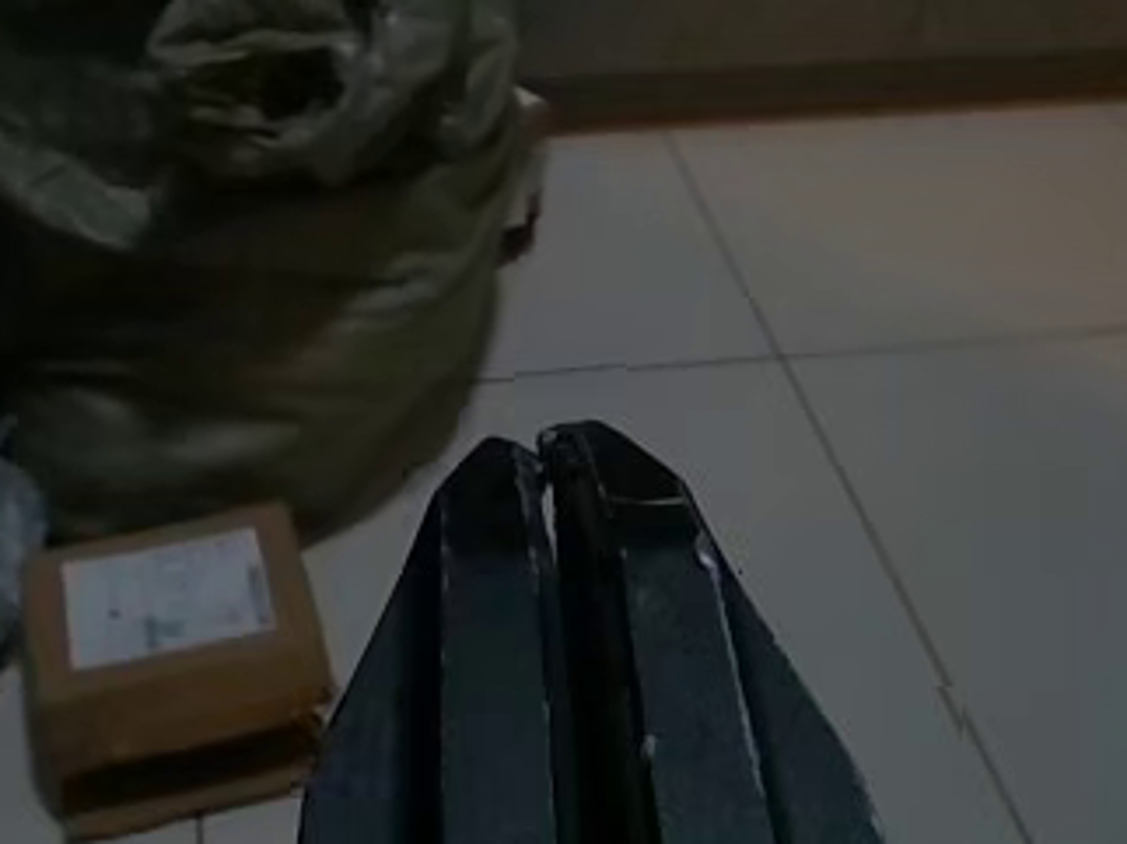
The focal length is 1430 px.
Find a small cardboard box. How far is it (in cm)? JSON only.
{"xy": [180, 677], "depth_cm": 95.5}
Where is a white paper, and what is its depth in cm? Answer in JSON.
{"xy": [187, 593], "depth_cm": 100.1}
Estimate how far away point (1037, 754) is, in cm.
103.0
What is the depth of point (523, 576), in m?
0.084
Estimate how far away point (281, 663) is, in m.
0.966
